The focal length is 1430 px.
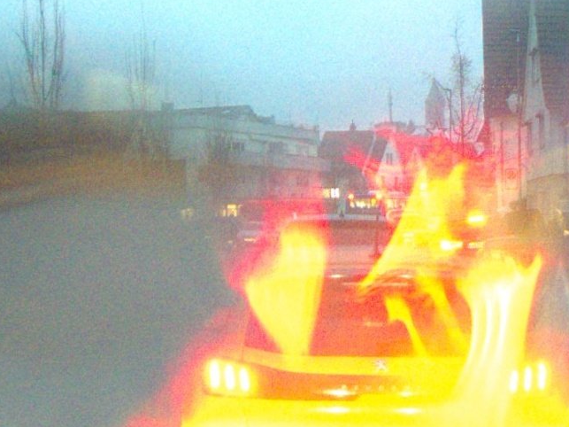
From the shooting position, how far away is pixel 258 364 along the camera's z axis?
19.0ft

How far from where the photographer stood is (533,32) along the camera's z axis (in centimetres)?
5359

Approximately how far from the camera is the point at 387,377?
5653 mm

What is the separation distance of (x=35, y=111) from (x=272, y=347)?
25.4 metres

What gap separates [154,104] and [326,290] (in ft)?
127

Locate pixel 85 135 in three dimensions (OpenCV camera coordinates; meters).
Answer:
(-9.90, -3.69, 72.32)

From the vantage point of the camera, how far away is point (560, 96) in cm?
4823

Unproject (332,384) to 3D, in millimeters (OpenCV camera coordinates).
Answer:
(190, 649, 5663)

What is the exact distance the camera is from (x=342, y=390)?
561 cm

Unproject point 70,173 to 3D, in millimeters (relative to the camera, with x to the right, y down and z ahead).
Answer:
(-10626, -1915, 72112)

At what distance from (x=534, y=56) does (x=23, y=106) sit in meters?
28.2

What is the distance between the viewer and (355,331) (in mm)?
5776

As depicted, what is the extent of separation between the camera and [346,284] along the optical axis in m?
6.02

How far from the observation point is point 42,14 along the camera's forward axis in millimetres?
30545

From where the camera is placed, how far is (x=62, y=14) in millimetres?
30596
